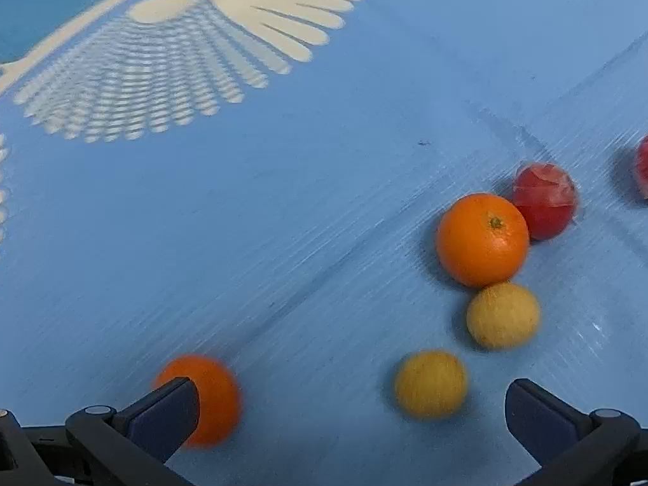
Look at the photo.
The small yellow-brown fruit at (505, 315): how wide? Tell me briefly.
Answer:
Around 0.027 m across.
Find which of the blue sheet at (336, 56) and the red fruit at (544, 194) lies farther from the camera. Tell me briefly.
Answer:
The blue sheet, by depth.
